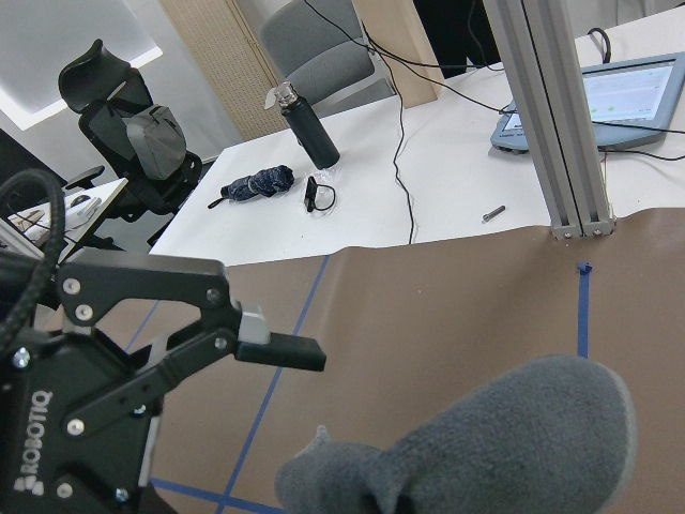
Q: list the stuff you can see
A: gripper, grey plush, blue tape, bottle, folded umbrella, cables, metal post, tablet-like device, chairs, backpack
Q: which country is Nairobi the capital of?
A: Kenya
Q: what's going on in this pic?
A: A Robotiq gripper is beside a grey plush object on a brown-covered table marked with blue tape, with a white desk and office chairs behind it.
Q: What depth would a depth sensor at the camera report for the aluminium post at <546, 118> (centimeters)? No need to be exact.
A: 50
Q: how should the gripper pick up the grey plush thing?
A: gently, around its soft body
